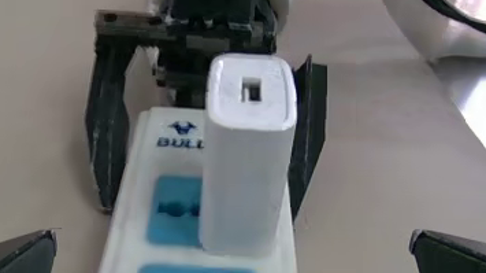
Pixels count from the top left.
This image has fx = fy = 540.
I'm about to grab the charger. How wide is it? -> 0.8 inches, roughly.
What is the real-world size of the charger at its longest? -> 2.2 inches or so.
